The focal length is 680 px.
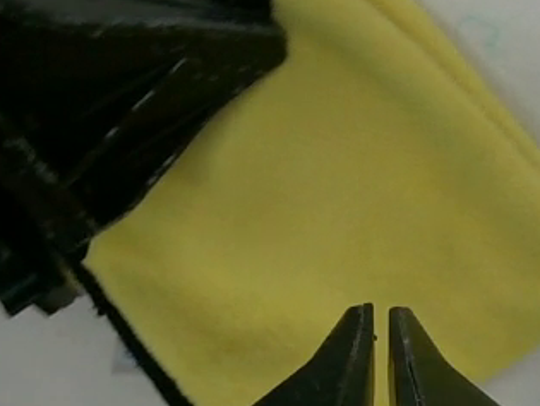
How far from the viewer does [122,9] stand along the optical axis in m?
0.172

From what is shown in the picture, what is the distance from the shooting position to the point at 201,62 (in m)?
0.194

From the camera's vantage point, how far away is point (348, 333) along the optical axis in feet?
0.399

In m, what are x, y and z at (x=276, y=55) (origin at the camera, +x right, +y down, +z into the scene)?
(0.003, -0.045, 0.211)

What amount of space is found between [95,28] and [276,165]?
0.262ft

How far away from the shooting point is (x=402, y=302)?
216mm

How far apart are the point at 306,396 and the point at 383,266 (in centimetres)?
12.8

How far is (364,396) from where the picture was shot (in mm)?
98

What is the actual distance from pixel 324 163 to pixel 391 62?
4.0 cm

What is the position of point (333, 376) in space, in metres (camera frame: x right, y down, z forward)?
(0.010, 0.026, 0.100)

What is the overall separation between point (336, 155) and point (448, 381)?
127 millimetres

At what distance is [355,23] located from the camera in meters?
0.196

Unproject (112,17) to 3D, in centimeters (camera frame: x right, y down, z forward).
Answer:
(-3.5, -4.2, 16.6)

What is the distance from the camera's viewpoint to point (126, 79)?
0.183 meters

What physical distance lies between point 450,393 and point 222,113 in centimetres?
15.0

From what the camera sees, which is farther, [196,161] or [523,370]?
[196,161]

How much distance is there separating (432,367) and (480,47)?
0.124 m

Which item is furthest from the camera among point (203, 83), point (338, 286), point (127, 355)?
point (127, 355)

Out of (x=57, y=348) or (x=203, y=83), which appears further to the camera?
(x=57, y=348)

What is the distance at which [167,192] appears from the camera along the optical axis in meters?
0.239

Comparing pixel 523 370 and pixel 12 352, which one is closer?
pixel 523 370

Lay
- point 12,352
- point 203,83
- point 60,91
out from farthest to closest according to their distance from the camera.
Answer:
point 12,352
point 203,83
point 60,91

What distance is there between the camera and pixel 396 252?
213 millimetres
